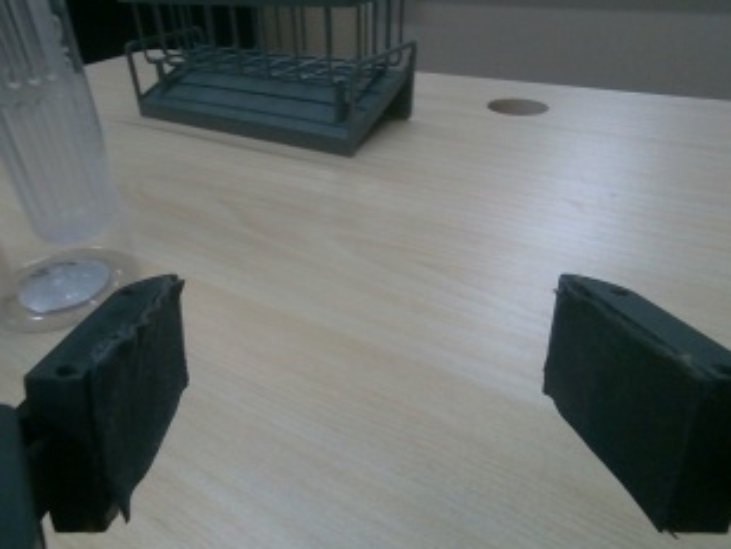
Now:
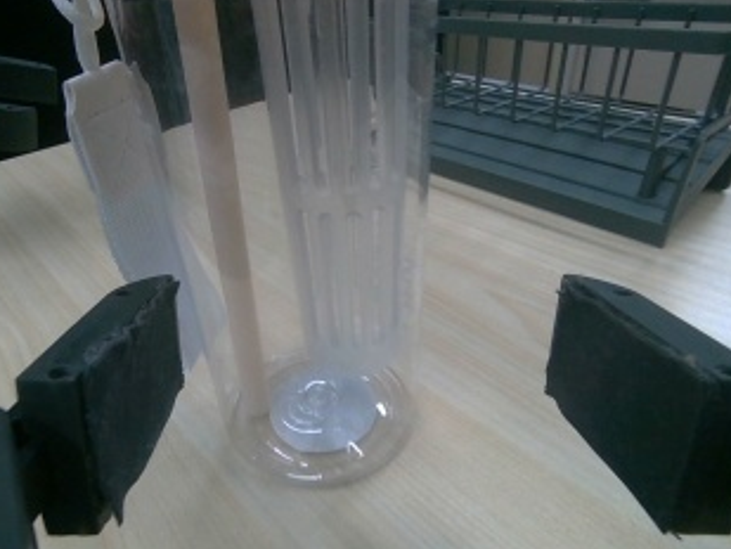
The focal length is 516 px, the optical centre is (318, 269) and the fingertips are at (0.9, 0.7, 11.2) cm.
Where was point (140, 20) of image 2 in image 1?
out of view
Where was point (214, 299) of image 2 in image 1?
out of view
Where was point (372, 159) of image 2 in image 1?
[38, 48]
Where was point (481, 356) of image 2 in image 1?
[204, 241]
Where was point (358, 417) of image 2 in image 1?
[92, 284]
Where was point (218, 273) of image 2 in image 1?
out of view
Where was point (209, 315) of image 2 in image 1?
out of view
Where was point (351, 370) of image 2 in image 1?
[83, 254]
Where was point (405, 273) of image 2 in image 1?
[99, 154]
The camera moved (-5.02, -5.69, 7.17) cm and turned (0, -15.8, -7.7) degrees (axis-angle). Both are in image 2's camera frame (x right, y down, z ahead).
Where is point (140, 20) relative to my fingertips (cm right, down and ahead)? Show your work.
Same point in image 1: out of view, so can't triangulate
Depth ≈ 11.1 cm
Right of the camera = (x − centre x) × depth ÷ focal length = (140 − 318) × 11.1 ÷ 516 = -3.8 cm
Down from the camera = (y − centre y) × depth ÷ focal length = (20 − 269) × 11.1 ÷ 516 = -5.4 cm
From the fingertips = (right, down, depth) − fingertips = (-3.8, -5.4, 11.1) − (0.9, 0.7, 11.2) = (-4.7, -6.1, -0.1) cm
Between the fingers? no
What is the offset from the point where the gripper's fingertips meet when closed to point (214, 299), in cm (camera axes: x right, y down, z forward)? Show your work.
Same point in image 1: out of view, so can't triangulate
Depth ≈ 15.1 cm
Right of the camera = (x − centre x) × depth ÷ focal length = (214 − 318) × 15.1 ÷ 516 = -3.0 cm
Down from the camera = (y − centre y) × depth ÷ focal length = (299 − 269) × 15.1 ÷ 516 = 0.9 cm
From the fingertips = (right, down, depth) − fingertips = (-3.0, 0.9, 15.1) − (0.9, 0.7, 11.2) = (-3.9, 0.2, 3.9) cm
Between the fingers? no
